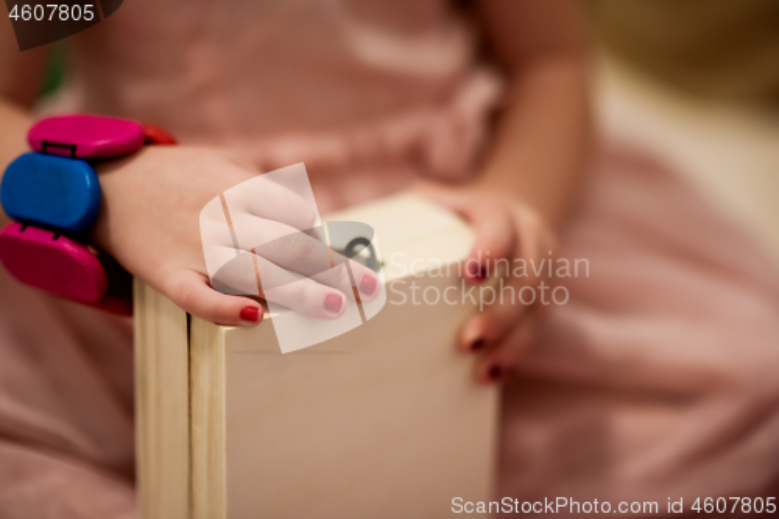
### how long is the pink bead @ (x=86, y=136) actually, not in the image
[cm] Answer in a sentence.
In real life, the pink bead @ (x=86, y=136) is about 4.0 centimeters long.

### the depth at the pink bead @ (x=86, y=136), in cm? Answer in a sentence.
The camera sees the pink bead @ (x=86, y=136) at a depth of 34.7 centimeters.

